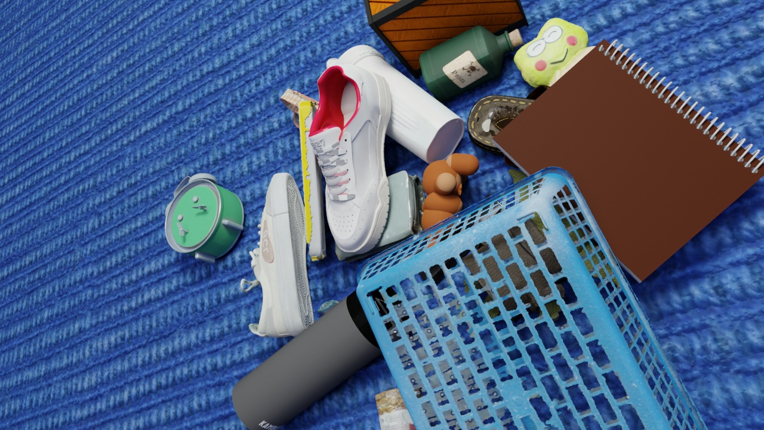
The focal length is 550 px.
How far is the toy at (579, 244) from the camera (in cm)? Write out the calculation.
Opposite edges: (538, 172), (623, 329)
Real size across the line of sight ≈ 19.9 cm
Size in the image = √((623 − 538)² + (329 − 172)²) = 179 px
Depth = focal length × real size / size in the image = 550 × 19.9 / 179 = 61.1 cm
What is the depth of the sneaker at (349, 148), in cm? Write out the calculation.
Opposite edges: (354, 66), (349, 255)
Real size across the line of sight ≈ 23.6 cm
Size in the image = √((354 − 349)² + (255 − 66)²) = 189 px
Depth = focal length × real size / size in the image = 550 × 23.6 / 189 = 68.7 cm
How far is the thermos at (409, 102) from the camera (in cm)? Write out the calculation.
Opposite edges: (332, 57), (452, 153)
Real size across the line of sight ≈ 21.2 cm
Size in the image = √((452 − 332)² + (153 − 57)²) = 154 px
Depth = focal length × real size / size in the image = 550 × 21.2 / 154 = 75.7 cm
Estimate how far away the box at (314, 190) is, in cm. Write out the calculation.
Opposite edges: (307, 101), (317, 260)
Real size across the line of sight ≈ 21.9 cm
Size in the image = √((317 − 307)² + (260 − 101)²) = 159 px
Depth = focal length × real size / size in the image = 550 × 21.9 / 159 = 75.8 cm
